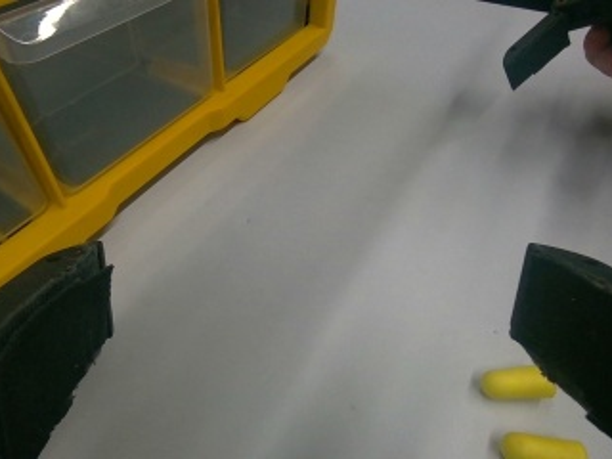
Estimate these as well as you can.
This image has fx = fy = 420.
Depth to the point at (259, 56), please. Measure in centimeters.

28.4 cm

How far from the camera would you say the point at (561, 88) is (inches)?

13.2 in

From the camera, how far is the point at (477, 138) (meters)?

0.283 m

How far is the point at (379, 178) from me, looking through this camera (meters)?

0.249 m

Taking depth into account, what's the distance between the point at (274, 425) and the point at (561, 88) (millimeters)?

330 mm

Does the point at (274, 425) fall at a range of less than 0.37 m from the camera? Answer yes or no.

Yes

